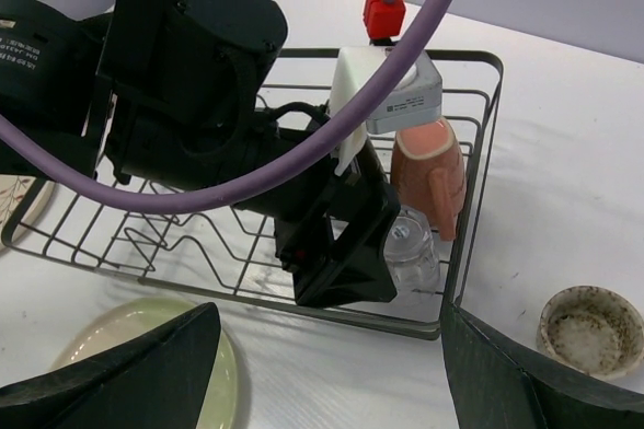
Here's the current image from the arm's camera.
**Question:** gripper left or right of the rack at x=215, y=254?
**Answer:** right

**Question:** In this frame, does nudging the gripper right put more distance between it and the pink mug at x=428, y=180?
**Answer:** No.

**Question:** Assuming the pink mug at x=428, y=180 stays put, should the rack at x=215, y=254 be carried down or up in the picture to reach it?
**Answer:** up

